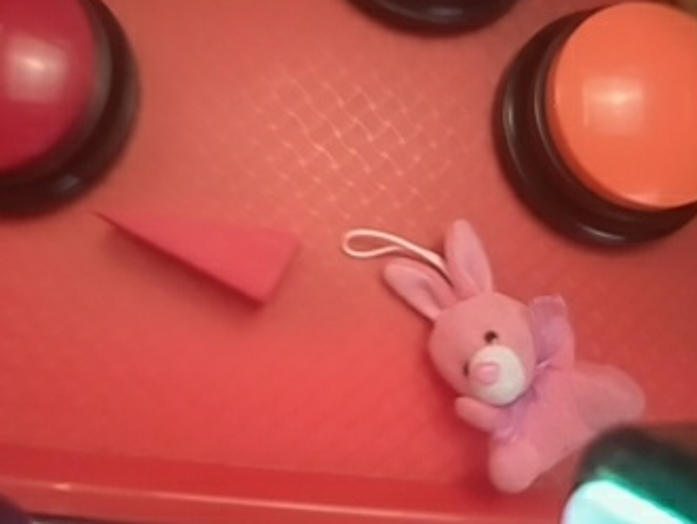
**i need the depth for the spot at (x=319, y=241)
In cm, please. A rough figure will do.**
25 cm.

**The spot at (x=144, y=368) is less than 10 cm from camera, true?**
No.

**For this image, determine the depth of the spot at (x=558, y=246). In cm, please. A rough figure will do.**
26 cm.

**Quick one: the spot at (x=529, y=353) nearer the lens than the spot at (x=455, y=68)?**
Yes.

**Tell me the distance from the camera to the spot at (x=224, y=408). In cm, please. A rough figure will do.**
24 cm.

